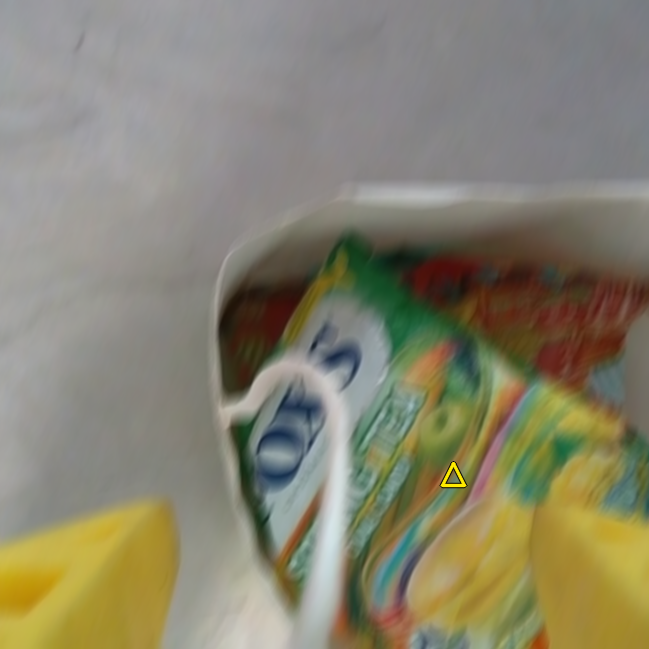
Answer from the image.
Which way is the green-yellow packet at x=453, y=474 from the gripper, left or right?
right
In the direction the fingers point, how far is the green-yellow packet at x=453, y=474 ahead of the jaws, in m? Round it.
0.07
